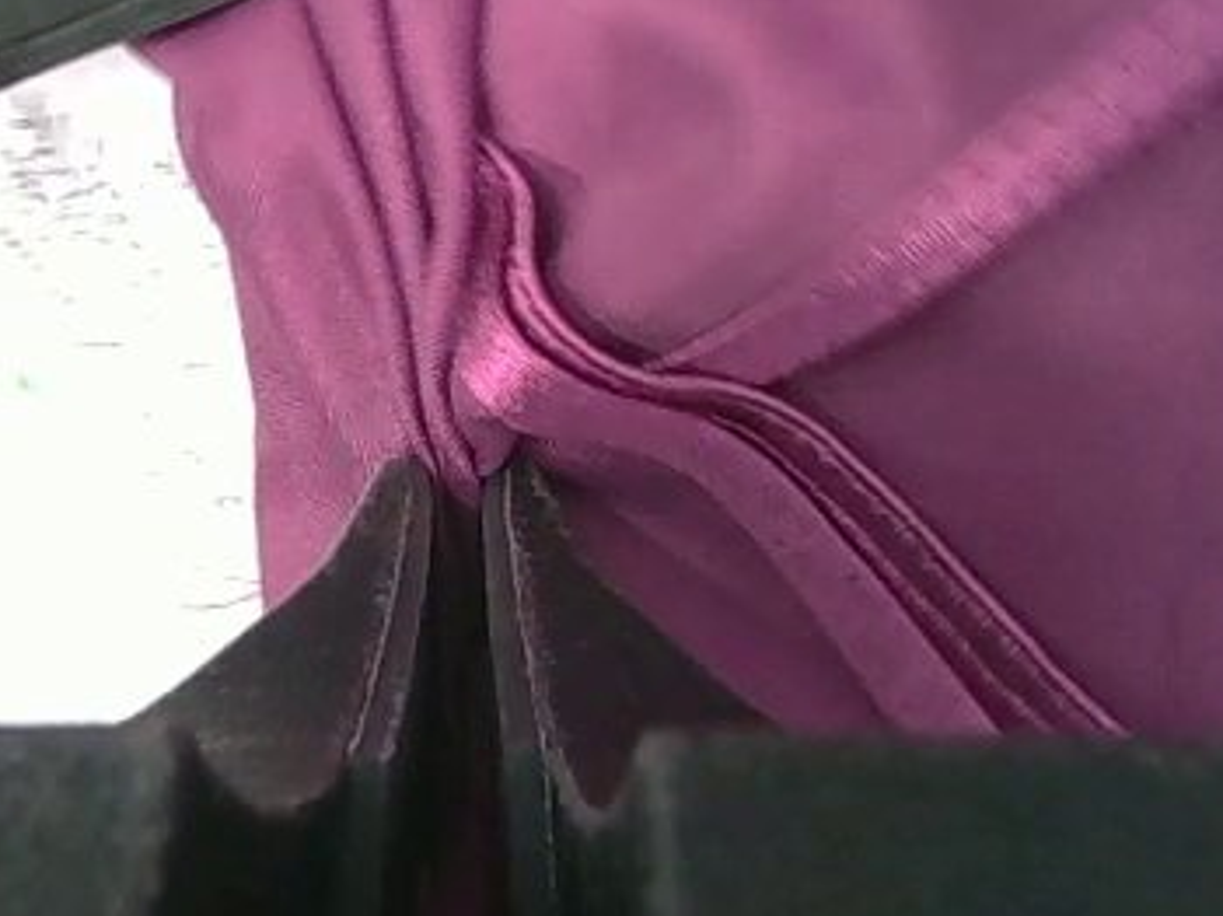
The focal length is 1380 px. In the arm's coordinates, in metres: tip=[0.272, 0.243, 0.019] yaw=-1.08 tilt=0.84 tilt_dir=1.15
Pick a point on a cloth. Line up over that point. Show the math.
Cloth: at (920, 64)
Going straight down, the gripper lands at: (463, 493)
Gap right in the image ≈ 0.043 m
Gap up in the image ≈ 0.047 m
Image right, in the arm's axes = (cos(yaw), sin(yaw)) = (cos(-1.08), sin(-1.08)) = (0.471, -0.882)
Image up, in the arm's axes = (-sin(yaw), cos(yaw)) = (0.882, 0.471)
Move = gap right · image right + gap up · image up = 0.043 · (0.471, -0.882) + 0.047 · (0.882, 0.471) = (0.062, -0.016) m
Goal = tip + move = (0.272, 0.243) + (0.062, -0.016) = (0.334, 0.227) m
Distance to move = √(0.062² + (-0.016)²) = 0.064 m
Lined up before moving (within 0.02 m)? 0.064 ≥ 0.02, so no
